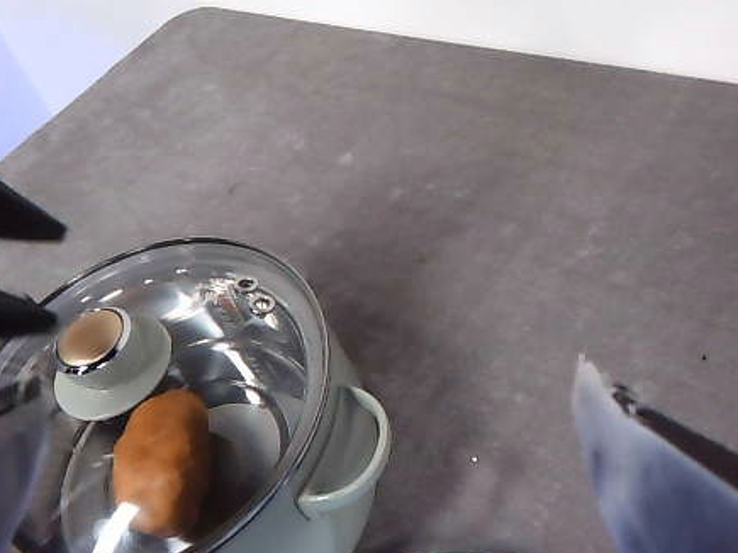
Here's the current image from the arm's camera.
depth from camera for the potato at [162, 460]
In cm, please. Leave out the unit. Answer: 45.2
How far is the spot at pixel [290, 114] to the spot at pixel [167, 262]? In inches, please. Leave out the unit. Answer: 14.5
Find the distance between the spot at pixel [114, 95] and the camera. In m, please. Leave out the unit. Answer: 0.942
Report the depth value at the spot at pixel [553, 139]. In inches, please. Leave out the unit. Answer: 27.8
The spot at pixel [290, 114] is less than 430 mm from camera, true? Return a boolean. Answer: false
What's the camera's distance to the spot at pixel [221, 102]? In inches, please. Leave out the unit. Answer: 34.4
